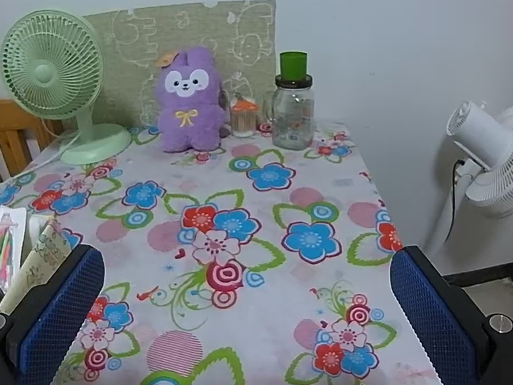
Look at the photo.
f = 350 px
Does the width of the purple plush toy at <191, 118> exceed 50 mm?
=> Yes
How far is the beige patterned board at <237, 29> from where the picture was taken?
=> Maybe 722 mm.
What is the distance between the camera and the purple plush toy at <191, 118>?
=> It's about 674 mm away.
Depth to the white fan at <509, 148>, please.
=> It's 604 mm away.
